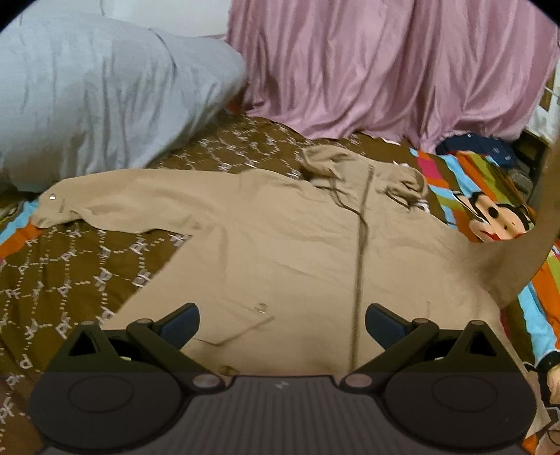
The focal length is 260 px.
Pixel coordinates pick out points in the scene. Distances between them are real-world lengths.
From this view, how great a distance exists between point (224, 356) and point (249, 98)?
120.6 centimetres

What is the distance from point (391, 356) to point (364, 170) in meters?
0.51

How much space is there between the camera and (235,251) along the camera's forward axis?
38.7 centimetres

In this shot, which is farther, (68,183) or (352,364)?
(68,183)

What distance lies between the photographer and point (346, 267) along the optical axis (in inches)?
15.26

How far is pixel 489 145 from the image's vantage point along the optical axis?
36.39 inches

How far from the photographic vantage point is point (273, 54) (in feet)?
2.95

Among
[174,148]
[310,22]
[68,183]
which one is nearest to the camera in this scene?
[68,183]

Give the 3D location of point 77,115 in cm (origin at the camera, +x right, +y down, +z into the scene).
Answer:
(-43.7, -27.2, 37.1)

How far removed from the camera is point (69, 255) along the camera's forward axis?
330 mm

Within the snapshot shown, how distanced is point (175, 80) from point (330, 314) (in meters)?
0.70

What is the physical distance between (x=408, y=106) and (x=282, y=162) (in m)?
0.78

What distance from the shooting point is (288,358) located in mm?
264

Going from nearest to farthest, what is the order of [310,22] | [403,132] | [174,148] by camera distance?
[174,148]
[310,22]
[403,132]

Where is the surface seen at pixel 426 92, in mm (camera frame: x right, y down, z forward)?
(672, -708, 932)

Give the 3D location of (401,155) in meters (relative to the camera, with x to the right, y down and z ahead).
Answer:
(0.417, -0.312, 0.814)

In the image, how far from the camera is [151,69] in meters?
0.51

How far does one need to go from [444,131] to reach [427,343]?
1.31 metres

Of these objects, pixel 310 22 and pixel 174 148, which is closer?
pixel 174 148

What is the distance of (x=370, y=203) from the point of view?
0.52m

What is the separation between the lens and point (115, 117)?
0.46 meters

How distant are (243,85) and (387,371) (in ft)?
3.14

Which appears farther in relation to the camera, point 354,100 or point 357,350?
point 354,100
